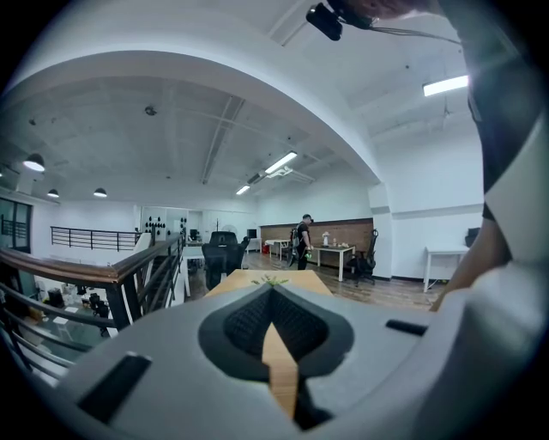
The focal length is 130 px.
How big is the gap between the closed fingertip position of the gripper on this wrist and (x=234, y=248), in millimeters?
1453

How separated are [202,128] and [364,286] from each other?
15.900 ft

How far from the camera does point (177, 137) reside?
98.41 inches

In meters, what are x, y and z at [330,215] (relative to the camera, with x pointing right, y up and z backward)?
(1.643, 0.138, -3.567)

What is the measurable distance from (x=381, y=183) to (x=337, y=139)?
1.853 meters

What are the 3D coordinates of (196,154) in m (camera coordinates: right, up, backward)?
(-2.341, 2.006, -3.372)

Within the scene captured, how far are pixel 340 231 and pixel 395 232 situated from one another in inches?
55.01

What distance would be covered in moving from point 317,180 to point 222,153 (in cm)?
292.1

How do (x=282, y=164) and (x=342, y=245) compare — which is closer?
(x=342, y=245)

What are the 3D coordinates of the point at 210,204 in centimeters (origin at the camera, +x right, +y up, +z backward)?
(-267.7, 64.1, -516.7)

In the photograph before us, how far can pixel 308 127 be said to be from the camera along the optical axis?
1.069 m

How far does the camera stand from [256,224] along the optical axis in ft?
20.364

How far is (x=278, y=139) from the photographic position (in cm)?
241.2

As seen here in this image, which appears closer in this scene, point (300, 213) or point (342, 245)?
point (342, 245)

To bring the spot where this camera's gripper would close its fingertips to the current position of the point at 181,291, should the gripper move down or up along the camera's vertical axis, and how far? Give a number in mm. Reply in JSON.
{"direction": "down", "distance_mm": 1132}

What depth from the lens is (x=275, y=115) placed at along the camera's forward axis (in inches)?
85.97

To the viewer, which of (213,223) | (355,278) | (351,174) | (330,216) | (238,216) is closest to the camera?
(355,278)

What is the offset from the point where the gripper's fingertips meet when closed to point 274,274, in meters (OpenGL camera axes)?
(-0.005, -0.449, -1.032)

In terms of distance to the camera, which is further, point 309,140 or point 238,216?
point 238,216

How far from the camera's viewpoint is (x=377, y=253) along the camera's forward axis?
235.4cm

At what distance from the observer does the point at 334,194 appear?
3448 millimetres

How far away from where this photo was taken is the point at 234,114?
2.006 m

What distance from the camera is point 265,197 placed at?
614.6cm

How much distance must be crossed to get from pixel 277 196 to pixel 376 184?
3.782 meters

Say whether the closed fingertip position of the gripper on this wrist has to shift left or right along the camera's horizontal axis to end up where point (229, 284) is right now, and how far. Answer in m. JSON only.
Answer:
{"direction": "left", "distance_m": 0.341}

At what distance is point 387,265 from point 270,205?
15.577 ft

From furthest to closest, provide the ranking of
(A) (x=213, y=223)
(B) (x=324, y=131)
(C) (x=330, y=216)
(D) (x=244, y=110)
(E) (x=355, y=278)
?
(A) (x=213, y=223) → (C) (x=330, y=216) → (E) (x=355, y=278) → (D) (x=244, y=110) → (B) (x=324, y=131)
